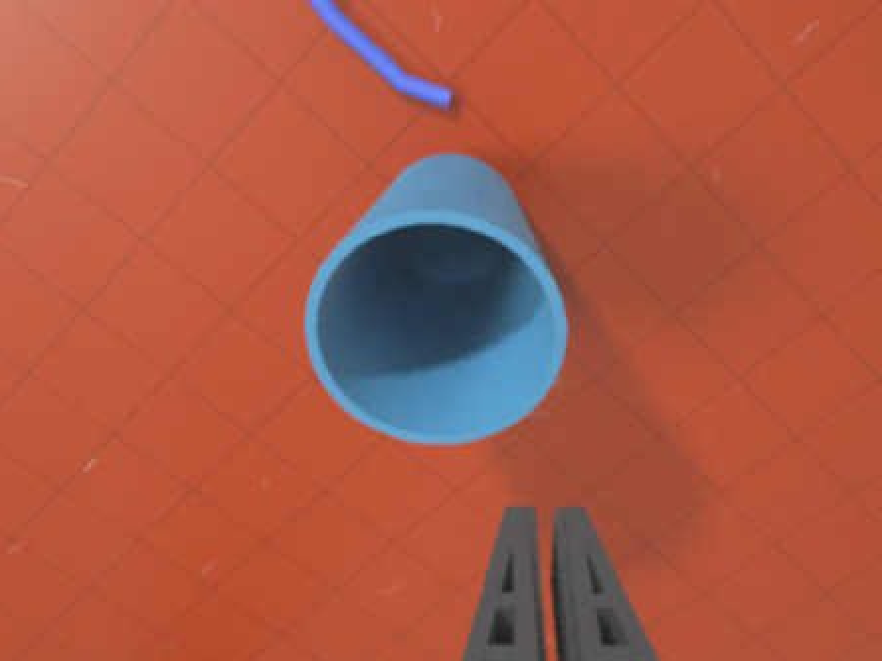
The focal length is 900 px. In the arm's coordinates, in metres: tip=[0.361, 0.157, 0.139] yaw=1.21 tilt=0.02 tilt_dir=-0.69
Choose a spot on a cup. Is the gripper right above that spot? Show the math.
Cup: at (438, 309)
Spot straight below the gripper: (524, 250)
Error right in the image ≈ -0.027 m
Error up in the image ≈ -0.026 m
Image right, in the arm's axes = (cos(yaw), sin(yaw)) = (cos(1.21), sin(1.21)) = (0.353, 0.936)
Image up, in the arm's axes = (-sin(yaw), cos(yaw)) = (-0.936, 0.353)
Move = error right * image right + error up * image up = -0.027 * (0.353, 0.936) + (-0.026) * (-0.936, 0.353) = (0.015, -0.034) m
Target = tip + move = (0.361, 0.157) + (0.015, -0.034) = (0.376, 0.123) m
Length of the move = sqrt(0.015^2 + (-0.034)^2) = 0.037 m
Lined up (within 0.02 m)? 0.037 >= 0.02, so no
